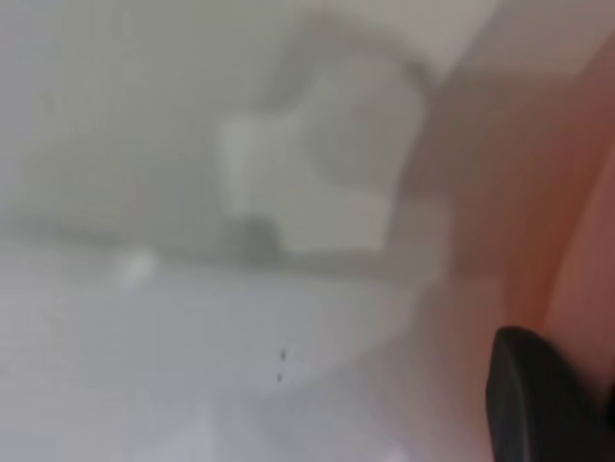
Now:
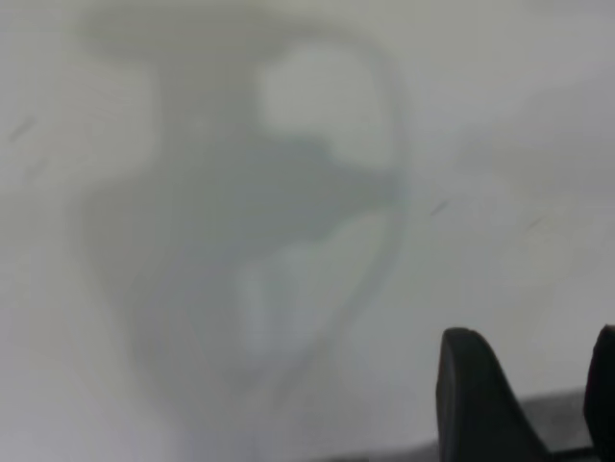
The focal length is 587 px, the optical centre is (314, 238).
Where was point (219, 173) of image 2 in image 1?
out of view
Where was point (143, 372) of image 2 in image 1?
out of view
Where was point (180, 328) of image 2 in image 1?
out of view
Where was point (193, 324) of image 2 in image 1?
out of view
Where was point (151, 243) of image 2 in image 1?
out of view
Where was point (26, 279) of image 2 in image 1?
out of view
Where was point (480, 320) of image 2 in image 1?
out of view
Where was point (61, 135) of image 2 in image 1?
out of view
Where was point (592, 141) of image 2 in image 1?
out of view
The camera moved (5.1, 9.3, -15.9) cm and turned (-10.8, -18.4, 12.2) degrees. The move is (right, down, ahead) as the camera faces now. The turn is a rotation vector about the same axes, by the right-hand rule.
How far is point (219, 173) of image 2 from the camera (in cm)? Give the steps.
In image 1: out of view, so can't triangulate
Depth by eye: about 30.9 cm
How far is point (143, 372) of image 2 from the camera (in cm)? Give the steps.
In image 1: out of view, so can't triangulate
Depth by eye: about 33.8 cm
